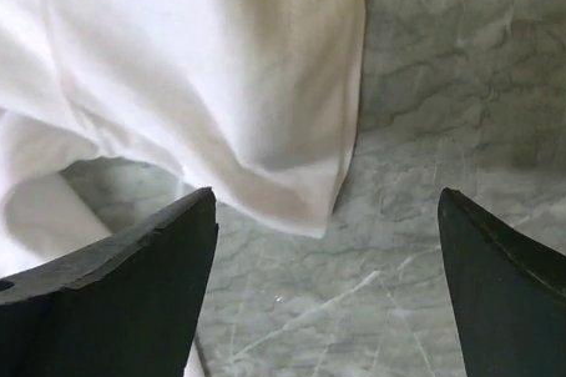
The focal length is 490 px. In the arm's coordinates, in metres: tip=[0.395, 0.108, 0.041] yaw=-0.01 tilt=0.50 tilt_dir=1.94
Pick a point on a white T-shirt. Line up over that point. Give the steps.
White T-shirt: at (152, 3)
Going straight down, the gripper lands at: (343, 165)
Error right in the image: about -0.052 m
Error up in the image: about 0.056 m
Image right, in the arm's axes = (cos(yaw), sin(yaw)) = (cos(-0.01), sin(-0.01)) = (1.000, -0.010)
Image up, in the arm's axes = (-sin(yaw), cos(yaw)) = (0.010, 1.000)
Move = error right * image right + error up * image up = -0.052 * (1.000, -0.010) + 0.056 * (0.010, 1.000) = (-0.051, 0.057) m
Target = tip + move = (0.395, 0.108) + (-0.051, 0.057) = (0.344, 0.165) m
Distance to move = sqrt((-0.051)^2 + 0.057^2) = 0.076 m
Lined up to begin with (within 0.02 m)? 0.076 >= 0.02, so no
